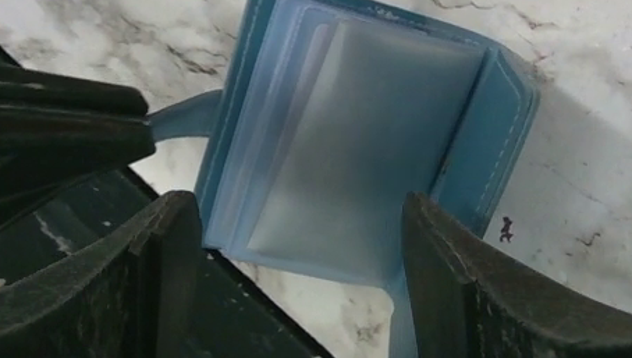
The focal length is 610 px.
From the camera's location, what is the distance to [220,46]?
0.259 m

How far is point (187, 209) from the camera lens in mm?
134

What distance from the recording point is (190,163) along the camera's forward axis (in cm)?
28.3

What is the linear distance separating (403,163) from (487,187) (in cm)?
3.8

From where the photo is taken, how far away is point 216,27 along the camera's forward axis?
258 mm

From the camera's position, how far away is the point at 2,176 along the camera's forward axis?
156 mm

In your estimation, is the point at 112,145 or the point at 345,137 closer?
the point at 112,145

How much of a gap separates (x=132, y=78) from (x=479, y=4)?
0.171 meters

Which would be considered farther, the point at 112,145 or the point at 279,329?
the point at 279,329

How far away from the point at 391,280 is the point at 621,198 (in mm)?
82

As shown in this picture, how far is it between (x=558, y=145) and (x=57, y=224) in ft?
0.880

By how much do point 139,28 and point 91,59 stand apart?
3.9 centimetres

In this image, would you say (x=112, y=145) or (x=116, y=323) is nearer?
(x=116, y=323)

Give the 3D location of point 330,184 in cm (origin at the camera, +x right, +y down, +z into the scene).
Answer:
(0.5, 0.2, 20.0)

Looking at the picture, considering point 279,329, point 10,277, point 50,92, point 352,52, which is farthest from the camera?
point 10,277

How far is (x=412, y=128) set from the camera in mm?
193

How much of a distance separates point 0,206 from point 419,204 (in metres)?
0.116

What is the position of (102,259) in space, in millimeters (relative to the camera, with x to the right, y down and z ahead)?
(-35, 13, 100)

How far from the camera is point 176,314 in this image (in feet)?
0.411

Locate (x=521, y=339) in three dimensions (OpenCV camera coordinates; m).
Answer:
(0.021, 0.016, 0.062)

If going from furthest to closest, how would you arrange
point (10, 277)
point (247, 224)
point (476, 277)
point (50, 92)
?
point (10, 277), point (247, 224), point (50, 92), point (476, 277)

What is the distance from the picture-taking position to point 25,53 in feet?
1.080

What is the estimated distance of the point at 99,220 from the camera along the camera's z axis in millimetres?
325
